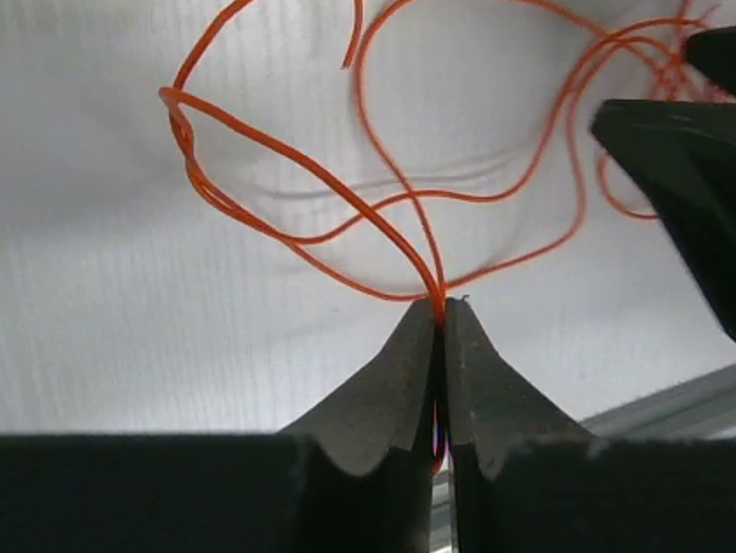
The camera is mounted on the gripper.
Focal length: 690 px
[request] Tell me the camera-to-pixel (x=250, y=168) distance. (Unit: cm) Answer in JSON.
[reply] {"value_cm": 19.1}
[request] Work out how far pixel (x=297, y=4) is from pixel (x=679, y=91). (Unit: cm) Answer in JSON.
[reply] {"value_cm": 14.6}
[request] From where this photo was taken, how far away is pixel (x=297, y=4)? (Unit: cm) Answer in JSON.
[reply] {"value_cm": 17.8}
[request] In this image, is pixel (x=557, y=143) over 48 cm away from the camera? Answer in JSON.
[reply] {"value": false}
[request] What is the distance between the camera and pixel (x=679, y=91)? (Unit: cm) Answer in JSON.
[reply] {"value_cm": 23.7}
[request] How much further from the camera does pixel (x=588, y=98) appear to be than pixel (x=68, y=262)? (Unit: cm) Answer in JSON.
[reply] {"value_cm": 4.1}
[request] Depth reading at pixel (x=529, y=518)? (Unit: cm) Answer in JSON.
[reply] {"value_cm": 3.4}
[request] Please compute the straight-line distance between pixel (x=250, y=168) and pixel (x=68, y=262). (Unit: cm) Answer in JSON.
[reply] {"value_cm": 5.2}
